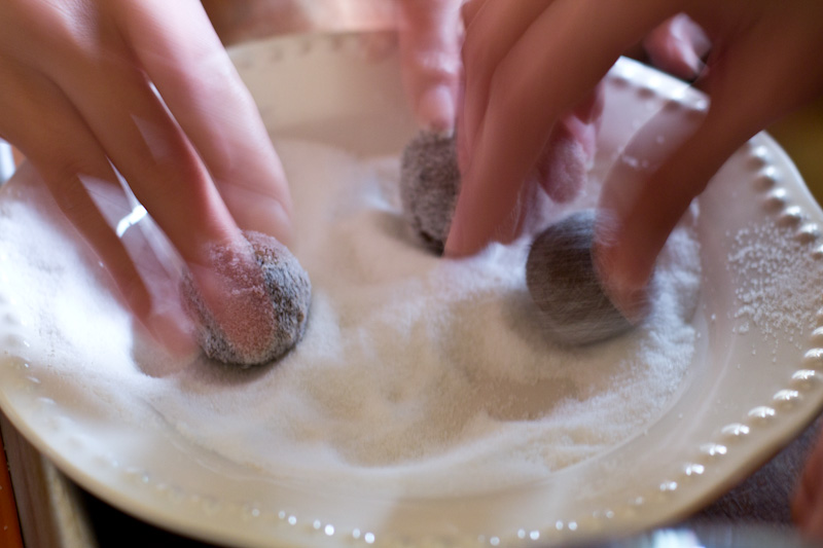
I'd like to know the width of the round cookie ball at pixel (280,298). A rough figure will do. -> 3 centimetres
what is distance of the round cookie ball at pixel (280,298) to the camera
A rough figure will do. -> 24 centimetres
